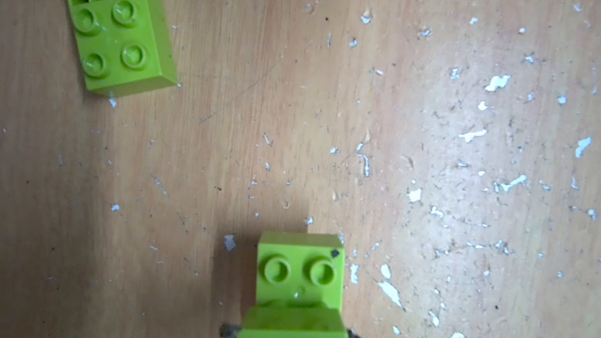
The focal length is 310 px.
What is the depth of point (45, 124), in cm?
14.4
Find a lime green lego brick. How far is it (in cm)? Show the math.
Location: (301, 260)
Edges: (257, 267), (343, 273)
Span in pixels = sqrt((343 - 257)^2 + (273 - 267)^2) = 86 px
Physical span: about 2.8 cm
Distance = focal length * physical span / span in pixels = 310 * 2.8 / 86 = 10.1 cm
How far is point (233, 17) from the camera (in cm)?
14.0
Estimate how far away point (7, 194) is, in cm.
14.6
